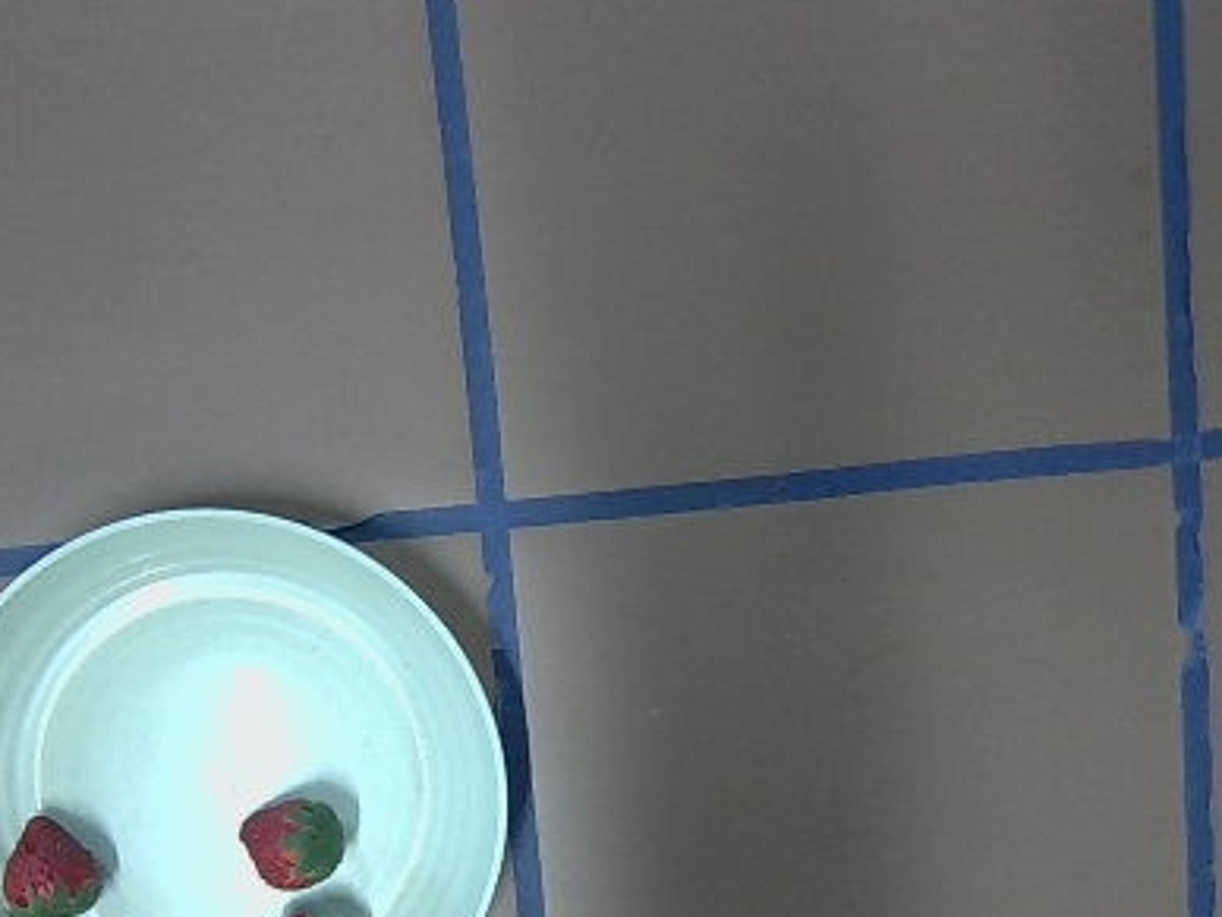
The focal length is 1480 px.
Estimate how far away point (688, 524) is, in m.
0.51
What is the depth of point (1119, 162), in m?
0.49
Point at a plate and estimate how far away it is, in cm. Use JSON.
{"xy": [199, 666], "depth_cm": 51.1}
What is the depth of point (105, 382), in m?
0.50
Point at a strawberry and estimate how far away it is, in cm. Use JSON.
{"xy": [51, 880], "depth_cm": 49.5}
